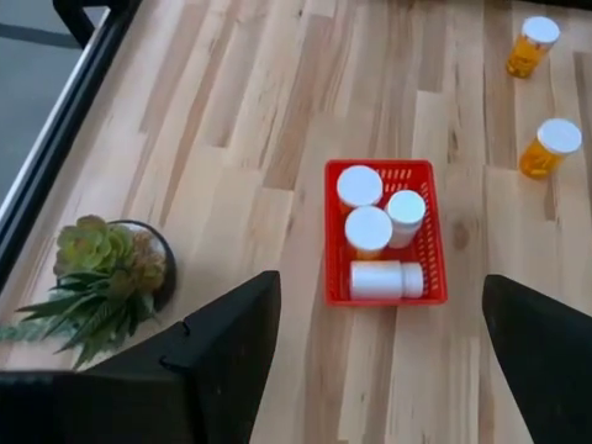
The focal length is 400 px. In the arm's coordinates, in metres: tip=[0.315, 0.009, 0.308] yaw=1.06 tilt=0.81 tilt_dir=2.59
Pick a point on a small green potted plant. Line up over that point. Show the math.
Small green potted plant: pixel (109, 274)
Going straight down, the gripper lands at: (351, 389)
Offset right in the picture ≈ -0.204 m
Offset up in the picture ≈ 0.082 m
Picture right, in the arm's axes = (cos(yaw), sin(yaw)) = (cos(1.06), sin(1.06)) = (0.489, 0.872)
Picture up, in the arm's axes = (-sin(yaw), cos(yaw)) = (-0.872, 0.489)
Move = offset right * picture right + offset up * picture up = -0.204 * (0.489, 0.872) + 0.082 * (-0.872, 0.489) = (-0.171, -0.138) m
Target = tip + move = (0.315, 0.009) + (-0.171, -0.138) = (0.144, -0.129) m
Length of the move = sqrt((-0.171)^2 + (-0.138)^2) = 0.220 m
Lined up before moving (within 0.02 m)? 0.220 >= 0.02, so no
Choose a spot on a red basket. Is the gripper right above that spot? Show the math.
Red basket: pixel (432, 234)
Going straight down, the gripper lands at: (351, 389)
Offset right in the picture ≈ 0.080 m
Offset up in the picture ≈ 0.140 m
Picture right, in the arm's axes = (cos(yaw), sin(yaw)) = (cos(1.06), sin(1.06)) = (0.489, 0.872)
Picture up, in the arm's axes = (-sin(yaw), cos(yaw)) = (-0.872, 0.489)
Move = offset right * picture right + offset up * picture up = 0.080 * (0.489, 0.872) + 0.140 * (-0.872, 0.489) = (-0.083, 0.138) m
Target = tip + move = (0.315, 0.009) + (-0.083, 0.138) = (0.232, 0.147) m
Length of the move = sqrt((-0.083)^2 + 0.138^2) = 0.161 m
Lined up (within 0.02 m)? 0.161 >= 0.02, so no
